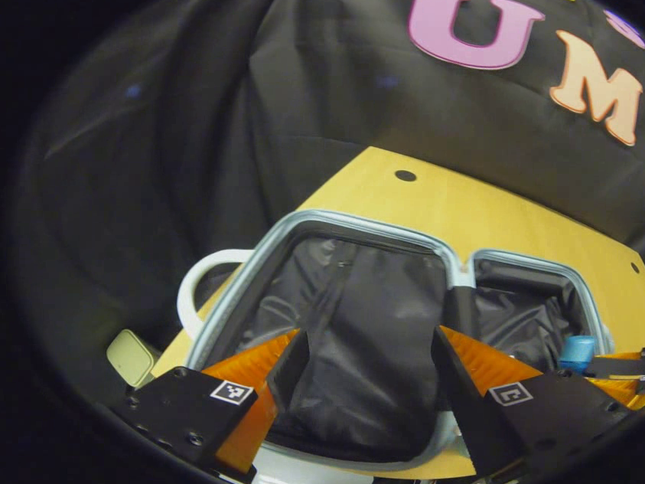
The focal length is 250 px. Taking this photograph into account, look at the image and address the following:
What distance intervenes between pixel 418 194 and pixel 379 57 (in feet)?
1.39

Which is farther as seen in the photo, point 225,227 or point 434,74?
point 225,227

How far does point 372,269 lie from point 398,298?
53mm

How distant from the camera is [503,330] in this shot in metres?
0.24

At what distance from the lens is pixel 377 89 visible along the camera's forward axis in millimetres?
516

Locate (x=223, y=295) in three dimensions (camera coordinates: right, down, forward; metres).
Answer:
(-0.101, 0.061, 0.228)

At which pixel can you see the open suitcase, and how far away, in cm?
(343, 336), 22.5 cm

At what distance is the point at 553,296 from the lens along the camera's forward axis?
25.5 centimetres

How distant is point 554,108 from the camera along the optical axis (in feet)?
0.96

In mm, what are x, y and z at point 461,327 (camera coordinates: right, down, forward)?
(128, 96, 193)

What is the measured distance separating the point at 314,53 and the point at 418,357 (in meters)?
0.78

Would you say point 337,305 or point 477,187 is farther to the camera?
point 477,187

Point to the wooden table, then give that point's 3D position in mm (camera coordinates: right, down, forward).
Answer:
(496,213), at (397, -74, 458)

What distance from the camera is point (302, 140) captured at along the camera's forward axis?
2.370 feet

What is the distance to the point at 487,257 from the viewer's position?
26.3 centimetres

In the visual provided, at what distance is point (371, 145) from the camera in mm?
664

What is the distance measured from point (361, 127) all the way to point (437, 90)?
251 mm

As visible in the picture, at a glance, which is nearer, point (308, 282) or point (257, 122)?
point (308, 282)

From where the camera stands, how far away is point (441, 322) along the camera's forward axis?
0.740ft
